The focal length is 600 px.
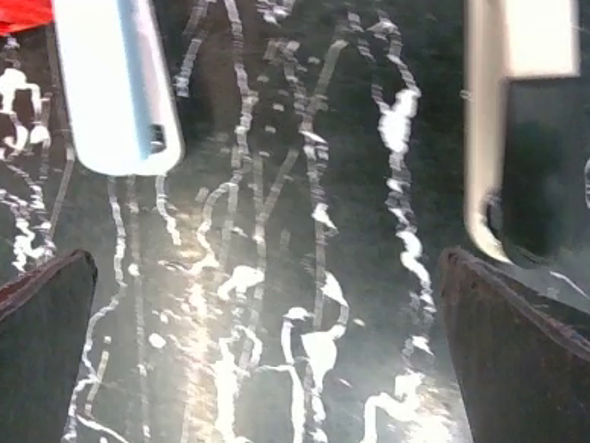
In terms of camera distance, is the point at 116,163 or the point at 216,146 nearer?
the point at 116,163

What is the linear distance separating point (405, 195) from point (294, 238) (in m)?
0.054

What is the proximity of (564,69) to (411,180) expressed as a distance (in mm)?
81

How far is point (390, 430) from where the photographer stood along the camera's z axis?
0.279 meters

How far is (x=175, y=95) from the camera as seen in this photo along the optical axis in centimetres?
27.6

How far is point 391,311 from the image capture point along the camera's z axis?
27.2 centimetres

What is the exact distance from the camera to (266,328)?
11.13 inches

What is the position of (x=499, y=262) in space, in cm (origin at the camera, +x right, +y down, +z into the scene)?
(8.8, 1.8, 26.1)

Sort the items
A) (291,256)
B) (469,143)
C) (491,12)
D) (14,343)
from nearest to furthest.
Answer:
1. (14,343)
2. (491,12)
3. (469,143)
4. (291,256)

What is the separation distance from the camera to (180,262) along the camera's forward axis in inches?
11.26

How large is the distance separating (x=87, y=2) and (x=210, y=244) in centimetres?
11.9

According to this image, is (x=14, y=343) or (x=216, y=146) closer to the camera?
(x=14, y=343)

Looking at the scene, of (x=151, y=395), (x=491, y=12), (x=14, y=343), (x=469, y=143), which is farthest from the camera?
(x=151, y=395)

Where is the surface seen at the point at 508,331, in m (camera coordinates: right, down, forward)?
(0.038, 0.019, 0.108)

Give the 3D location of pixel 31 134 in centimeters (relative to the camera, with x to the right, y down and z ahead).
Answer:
(-13.2, -4.3, 29.1)

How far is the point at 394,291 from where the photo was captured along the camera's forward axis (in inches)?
10.64

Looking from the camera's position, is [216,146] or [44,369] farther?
[216,146]

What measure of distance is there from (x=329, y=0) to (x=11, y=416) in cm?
21.4

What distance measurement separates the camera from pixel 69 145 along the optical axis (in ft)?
0.945

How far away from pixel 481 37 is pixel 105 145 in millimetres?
160

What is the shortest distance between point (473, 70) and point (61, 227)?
208mm

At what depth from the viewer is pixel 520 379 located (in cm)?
10.3

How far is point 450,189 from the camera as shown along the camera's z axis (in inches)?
10.25
